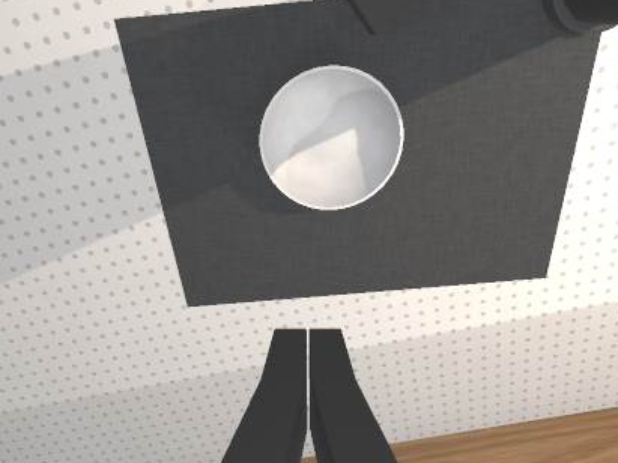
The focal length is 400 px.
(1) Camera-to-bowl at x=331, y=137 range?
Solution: 16.4 inches
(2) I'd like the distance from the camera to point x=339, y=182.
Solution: 16.8 inches
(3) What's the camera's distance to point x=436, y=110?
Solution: 16.3 inches
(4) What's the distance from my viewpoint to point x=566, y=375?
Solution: 23.1 inches
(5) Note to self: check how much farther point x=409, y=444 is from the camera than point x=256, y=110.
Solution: 9.0 inches
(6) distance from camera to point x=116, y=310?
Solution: 19.9 inches
